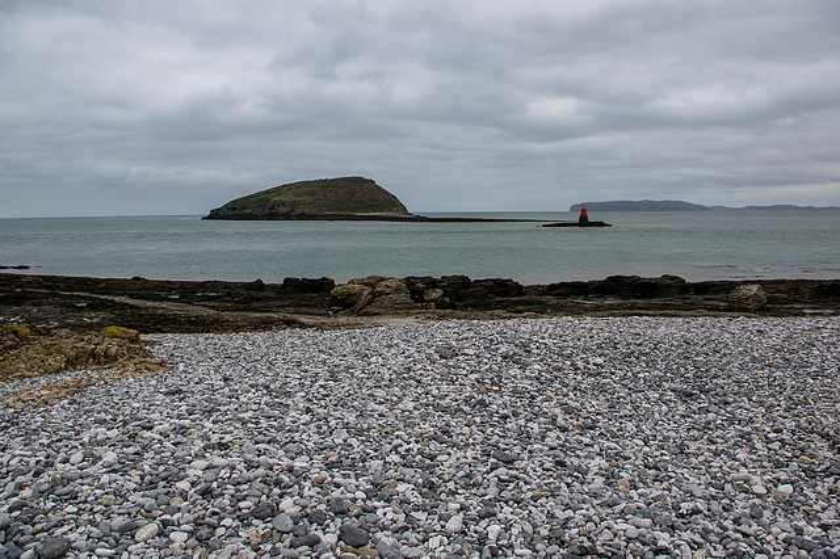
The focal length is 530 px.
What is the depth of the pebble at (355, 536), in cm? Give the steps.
Edges: (338, 529), (368, 541)
True size ≈ 32.6 cm
Apparent size = √((368 - 338)² + (541 - 529)²) = 32 px
Distance from the camera = focal length × true size / apparent size = 530 × 32.6 / 32 = 539.9 cm
